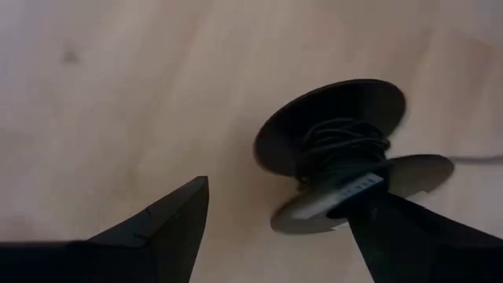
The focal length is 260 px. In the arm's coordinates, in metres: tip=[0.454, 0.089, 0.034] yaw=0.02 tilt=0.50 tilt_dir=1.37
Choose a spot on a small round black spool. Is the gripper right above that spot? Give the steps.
Small round black spool: at (360, 102)
Going straight down, the gripper lands at: (266, 186)
Gap right in the picture ~ 0.025 m
Gap up in the picture ~ 0.031 m
Picture right, in the arm's axes = (cos(yaw), sin(yaw)) = (cos(0.02), sin(0.02)) = (1.000, 0.020)
Picture up, in the arm's axes = (-sin(yaw), cos(yaw)) = (-0.020, 1.000)
Move = gap right * picture right + gap up * picture up = 0.025 * (1.000, 0.020) + 0.031 * (-0.020, 1.000) = (0.024, 0.032) m
New position = tip + move = (0.454, 0.089) + (0.024, 0.032) = (0.478, 0.121) m
Length of the move = sqrt(0.024**2 + 0.032**2) = 0.040 m
Lined up (within 0.02 m)? 0.040 >= 0.02, so no
